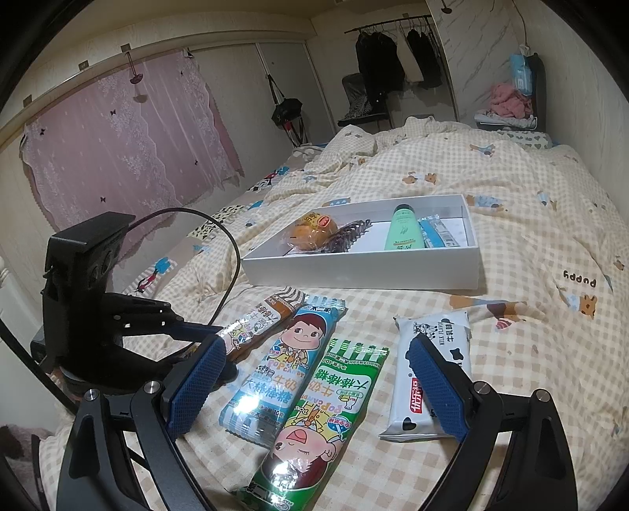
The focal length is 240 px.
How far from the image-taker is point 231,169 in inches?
65.44

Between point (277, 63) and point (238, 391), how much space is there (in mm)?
2630

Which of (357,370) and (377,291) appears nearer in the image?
(357,370)

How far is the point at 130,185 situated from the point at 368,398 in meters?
1.605

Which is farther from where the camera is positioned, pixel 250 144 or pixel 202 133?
pixel 250 144

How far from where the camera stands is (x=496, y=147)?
0.396 meters

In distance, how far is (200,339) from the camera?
0.198 meters

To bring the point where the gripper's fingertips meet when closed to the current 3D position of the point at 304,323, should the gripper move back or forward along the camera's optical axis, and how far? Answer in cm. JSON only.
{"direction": "forward", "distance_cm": 5.7}

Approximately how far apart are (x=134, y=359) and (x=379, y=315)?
0.632ft

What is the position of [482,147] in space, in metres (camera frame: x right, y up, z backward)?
(0.398, 0.291, -0.428)

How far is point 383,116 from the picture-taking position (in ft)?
6.571

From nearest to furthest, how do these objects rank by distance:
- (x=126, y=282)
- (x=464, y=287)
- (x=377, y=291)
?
(x=464, y=287) → (x=377, y=291) → (x=126, y=282)

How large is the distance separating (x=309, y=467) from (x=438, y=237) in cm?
24.5

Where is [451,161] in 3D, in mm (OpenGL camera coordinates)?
(311, 250, -460)

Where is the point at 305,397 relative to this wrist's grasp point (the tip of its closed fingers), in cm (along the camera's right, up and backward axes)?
(-0.8, -4.1, -0.3)

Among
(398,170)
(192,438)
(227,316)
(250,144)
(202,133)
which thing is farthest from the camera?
(250,144)

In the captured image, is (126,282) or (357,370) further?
(126,282)

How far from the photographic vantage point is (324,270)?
238mm

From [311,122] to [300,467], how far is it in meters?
2.743

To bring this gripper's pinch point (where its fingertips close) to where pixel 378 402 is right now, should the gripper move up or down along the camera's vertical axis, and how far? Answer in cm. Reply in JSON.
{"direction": "down", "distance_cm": 4.2}

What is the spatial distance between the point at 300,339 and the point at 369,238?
0.697ft

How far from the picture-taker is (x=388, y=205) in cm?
35.9

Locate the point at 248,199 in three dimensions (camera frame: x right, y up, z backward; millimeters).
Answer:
(-365, 369, -1219)

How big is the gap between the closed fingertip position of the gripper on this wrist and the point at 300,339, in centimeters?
4.8

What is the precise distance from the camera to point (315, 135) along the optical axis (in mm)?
2343

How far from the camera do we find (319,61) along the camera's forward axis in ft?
6.607

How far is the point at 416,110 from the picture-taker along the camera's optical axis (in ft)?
6.536
